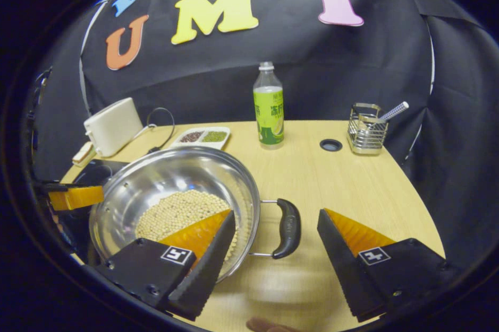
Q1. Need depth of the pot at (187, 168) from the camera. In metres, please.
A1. 0.270 m

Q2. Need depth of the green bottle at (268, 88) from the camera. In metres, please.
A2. 0.320 m

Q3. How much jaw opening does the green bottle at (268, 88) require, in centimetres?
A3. 5.8 cm

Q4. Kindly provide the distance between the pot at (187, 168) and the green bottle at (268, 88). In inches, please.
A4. 9.0 in

